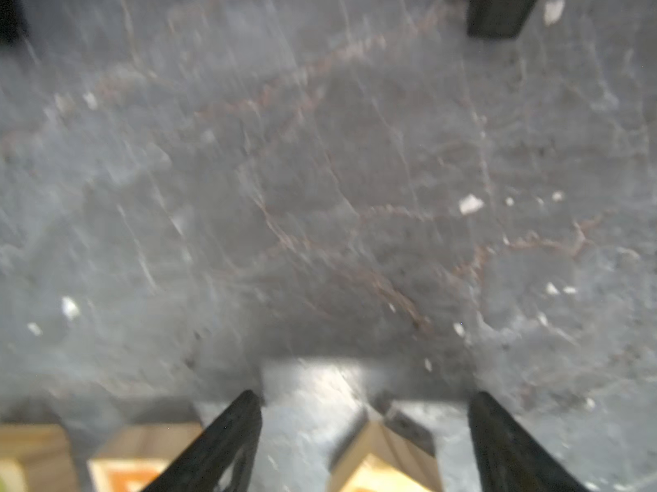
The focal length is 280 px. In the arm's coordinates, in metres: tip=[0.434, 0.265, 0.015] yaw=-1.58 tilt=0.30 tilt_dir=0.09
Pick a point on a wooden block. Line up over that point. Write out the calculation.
Wooden block: pixel (382, 463)
Going straight down, the gripper lands at: (371, 400)
Offset right in the picture ~ 0.004 m
Offset up in the picture ~ -0.011 m
Picture right, in the arm's axes = (cos(yaw), sin(yaw)) = (cos(-1.58), sin(-1.58)) = (-0.009, -1.000)
Picture up, in the arm's axes = (-sin(yaw), cos(yaw)) = (1.000, -0.009)
Move = offset right * picture right + offset up * picture up = 0.004 * (-0.009, -1.000) + (-0.011) * (1.000, -0.009) = (-0.011, -0.004) m
Target = tip + move = (0.434, 0.265) + (-0.011, -0.004) = (0.423, 0.261) m
Length of the move = sqrt((-0.011)**2 + (-0.004)**2) = 0.012 m
Lined up already (within 0.02 m)? 0.012 < 0.02, so yes
